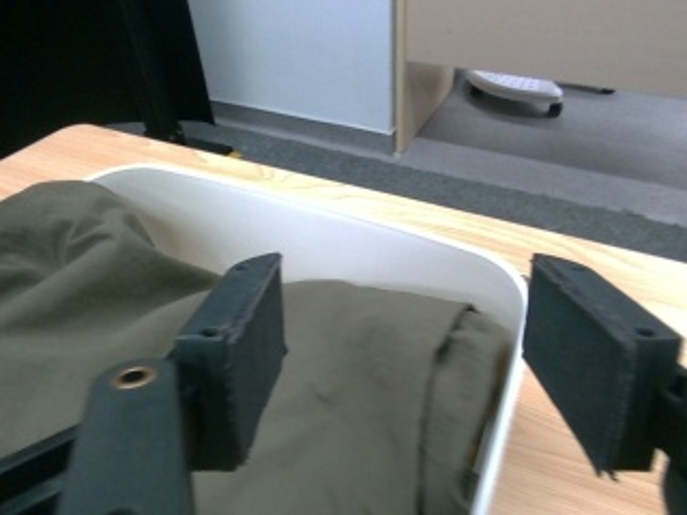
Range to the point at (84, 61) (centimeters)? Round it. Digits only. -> 143
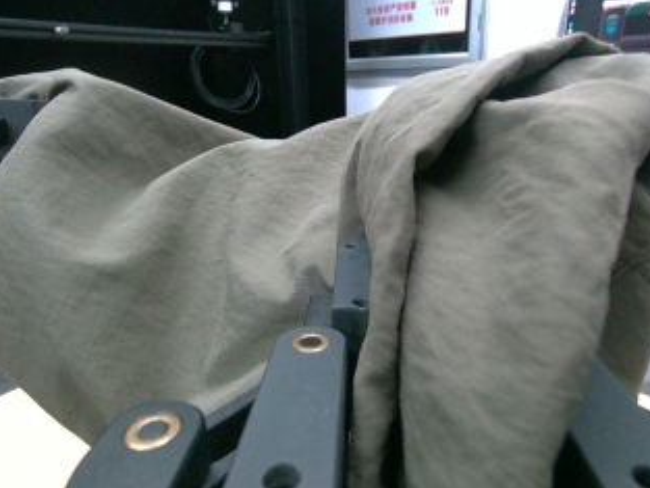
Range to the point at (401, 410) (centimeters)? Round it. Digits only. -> 7
